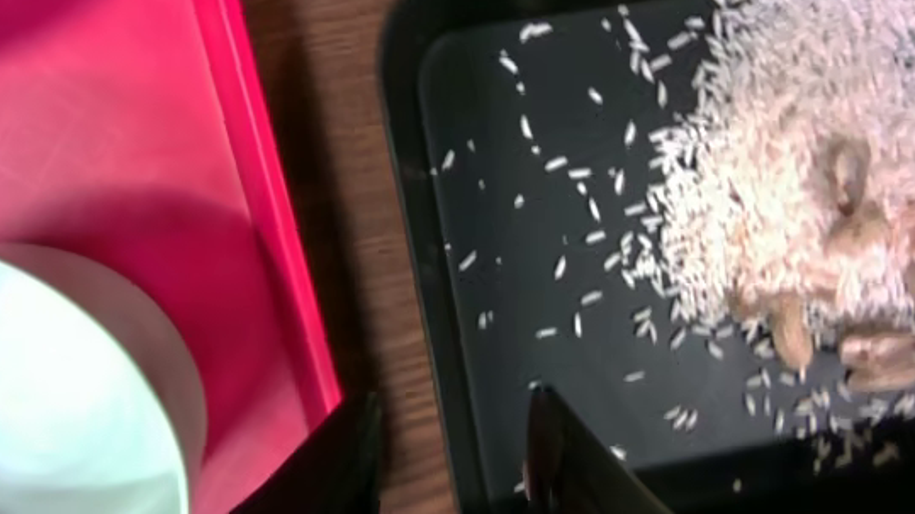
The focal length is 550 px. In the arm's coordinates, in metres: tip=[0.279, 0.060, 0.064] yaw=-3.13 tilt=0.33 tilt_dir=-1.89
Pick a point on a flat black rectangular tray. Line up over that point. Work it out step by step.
Flat black rectangular tray: at (503, 268)
Going straight down, the gripper lands at: (428, 292)
Offset right in the picture ≈ 0.024 m
Offset up in the picture ≈ 0.007 m
Picture right, in the arm's axes = (cos(yaw), sin(yaw)) = (cos(-3.13), sin(-3.13)) = (-1.000, -0.012)
Picture up, in the arm's axes = (-sin(yaw), cos(yaw)) = (0.012, -1.000)
Move = offset right · picture right + offset up · picture up = 0.024 · (-1.000, -0.012) + 0.007 · (0.012, -1.000) = (-0.024, -0.007) m
Goal = tip + move = (0.279, 0.060) + (-0.024, -0.007) = (0.255, 0.053) m
Distance to move = √((-0.024)² + (-0.007)²) = 0.025 m
Lined up already (within 0.02 m)? 0.025 ≥ 0.02, so no
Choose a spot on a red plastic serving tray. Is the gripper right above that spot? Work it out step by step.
Red plastic serving tray: at (123, 158)
Going straight down, the gripper lands at: (428, 292)
Offset right in the picture ≈ -0.087 m
Offset up in the picture ≈ 0.042 m
Picture right, in the arm's axes = (cos(yaw), sin(yaw)) = (cos(-3.13), sin(-3.13)) = (-1.000, -0.012)
Picture up, in the arm's axes = (-sin(yaw), cos(yaw)) = (0.012, -1.000)
Move = offset right · picture right + offset up · picture up = -0.087 · (-1.000, -0.012) + 0.042 · (0.012, -1.000) = (0.088, -0.041) m
Goal = tip + move = (0.279, 0.060) + (0.088, -0.041) = (0.367, 0.019) m
Distance to move = √(0.088² + (-0.041)²) = 0.097 m
Lined up (within 0.02 m)? 0.097 ≥ 0.02, so no
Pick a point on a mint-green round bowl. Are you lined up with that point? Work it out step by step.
Mint-green round bowl: at (38, 396)
Going straight down, the gripper lands at: (428, 292)
Offset right in the picture ≈ -0.115 m
Offset up in the picture ≈ -0.029 m
Picture right, in the arm's axes = (cos(yaw), sin(yaw)) = (cos(-3.13), sin(-3.13)) = (-1.000, -0.012)
Picture up, in the arm's axes = (-sin(yaw), cos(yaw)) = (0.012, -1.000)
Move = offset right · picture right + offset up · picture up = -0.115 · (-1.000, -0.012) + (-0.029) · (0.012, -1.000) = (0.115, 0.030) m
Goal = tip + move = (0.279, 0.060) + (0.115, 0.030) = (0.394, 0.090) m
Distance to move = √(0.115² + 0.030²) = 0.119 m
Lined up (within 0.02 m)? 0.119 ≥ 0.02, so no
